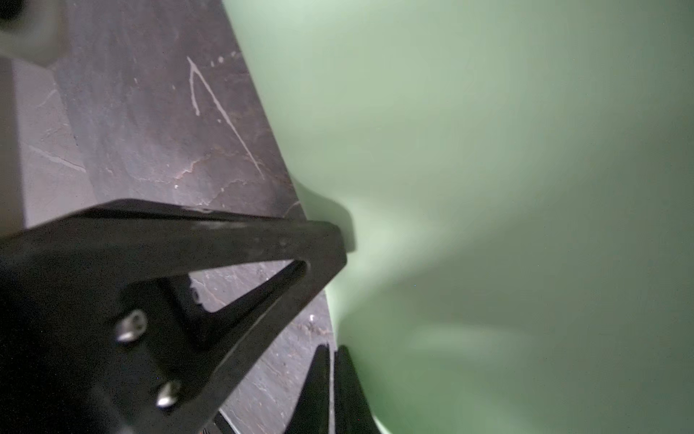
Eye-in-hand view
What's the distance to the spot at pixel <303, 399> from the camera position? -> About 6.6 cm
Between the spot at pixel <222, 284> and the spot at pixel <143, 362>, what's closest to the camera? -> The spot at pixel <143, 362>
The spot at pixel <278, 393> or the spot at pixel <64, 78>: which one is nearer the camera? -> The spot at pixel <278, 393>
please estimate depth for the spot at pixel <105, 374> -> About 5.6 cm
